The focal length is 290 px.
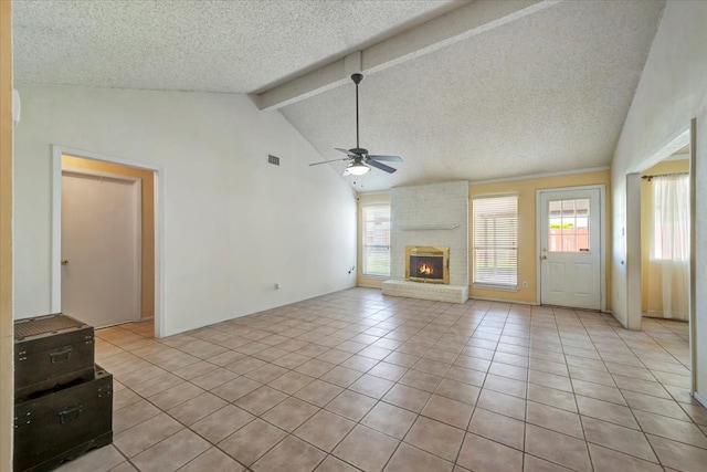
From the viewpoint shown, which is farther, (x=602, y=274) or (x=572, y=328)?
(x=602, y=274)

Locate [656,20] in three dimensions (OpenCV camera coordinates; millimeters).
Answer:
(3075, -2185, 2949)

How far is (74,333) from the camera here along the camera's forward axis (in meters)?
1.79

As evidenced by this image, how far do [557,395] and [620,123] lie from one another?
13.3 feet

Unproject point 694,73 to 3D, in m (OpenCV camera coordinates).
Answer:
(2.72, -1.30, 2.32)

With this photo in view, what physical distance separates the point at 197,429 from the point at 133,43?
317 cm

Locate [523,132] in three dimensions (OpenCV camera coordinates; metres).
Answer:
(2.70, -1.65, 4.62)

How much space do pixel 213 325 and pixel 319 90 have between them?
3.78 m

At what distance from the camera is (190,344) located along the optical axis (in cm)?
357

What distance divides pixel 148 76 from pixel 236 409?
3.55 metres

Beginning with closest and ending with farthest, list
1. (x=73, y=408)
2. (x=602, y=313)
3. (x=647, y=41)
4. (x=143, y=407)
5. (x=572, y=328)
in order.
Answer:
(x=73, y=408) < (x=143, y=407) < (x=647, y=41) < (x=572, y=328) < (x=602, y=313)

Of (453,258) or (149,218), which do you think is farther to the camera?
(453,258)

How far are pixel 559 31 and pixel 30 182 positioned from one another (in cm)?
556

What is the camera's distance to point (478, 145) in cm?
511

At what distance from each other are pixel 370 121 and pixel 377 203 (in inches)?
111

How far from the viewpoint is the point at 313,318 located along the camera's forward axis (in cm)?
469

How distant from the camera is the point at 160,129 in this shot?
3760 mm

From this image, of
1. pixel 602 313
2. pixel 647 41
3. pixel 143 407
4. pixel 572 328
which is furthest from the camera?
pixel 602 313

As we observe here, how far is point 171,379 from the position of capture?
270cm

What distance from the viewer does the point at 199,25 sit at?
2.55 metres

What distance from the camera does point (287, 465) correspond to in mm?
1685

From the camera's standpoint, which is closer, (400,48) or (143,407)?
(143,407)

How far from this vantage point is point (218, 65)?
339cm
